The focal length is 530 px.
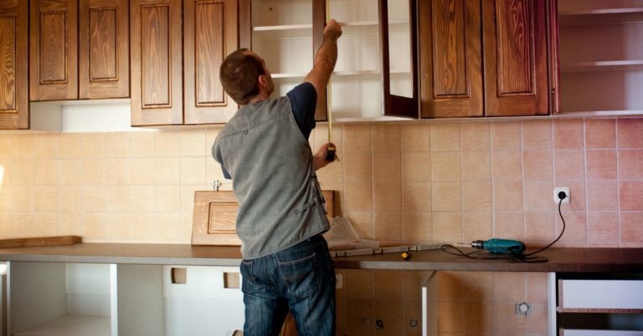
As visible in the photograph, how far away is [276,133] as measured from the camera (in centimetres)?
169

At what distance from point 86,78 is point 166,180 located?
0.63 m

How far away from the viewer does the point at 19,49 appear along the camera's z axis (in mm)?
2582

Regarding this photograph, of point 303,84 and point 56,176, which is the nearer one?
point 303,84

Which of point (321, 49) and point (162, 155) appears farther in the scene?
point (162, 155)

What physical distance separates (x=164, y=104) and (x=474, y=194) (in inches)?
60.1

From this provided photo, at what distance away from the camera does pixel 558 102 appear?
6.97ft

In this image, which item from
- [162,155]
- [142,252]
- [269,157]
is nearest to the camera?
[269,157]

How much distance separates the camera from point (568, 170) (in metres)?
2.47

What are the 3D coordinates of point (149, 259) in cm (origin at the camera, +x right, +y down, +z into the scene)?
(-73, 39, 223)

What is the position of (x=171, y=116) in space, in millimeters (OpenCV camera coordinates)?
(-698, -239, 2445)

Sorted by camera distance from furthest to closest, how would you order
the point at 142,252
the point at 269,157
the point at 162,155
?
the point at 162,155 → the point at 142,252 → the point at 269,157

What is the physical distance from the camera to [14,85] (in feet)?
8.49

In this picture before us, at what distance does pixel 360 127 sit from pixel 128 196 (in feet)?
4.23

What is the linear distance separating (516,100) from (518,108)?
0.03 metres

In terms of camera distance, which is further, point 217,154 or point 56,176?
point 56,176

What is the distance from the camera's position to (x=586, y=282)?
1.95 metres

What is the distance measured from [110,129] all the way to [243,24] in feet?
3.28

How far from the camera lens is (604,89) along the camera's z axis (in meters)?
2.47

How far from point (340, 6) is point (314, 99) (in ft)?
3.57

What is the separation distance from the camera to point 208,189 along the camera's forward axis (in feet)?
8.96

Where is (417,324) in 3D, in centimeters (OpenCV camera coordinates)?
(47, 76, 256)

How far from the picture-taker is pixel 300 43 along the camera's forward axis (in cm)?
268
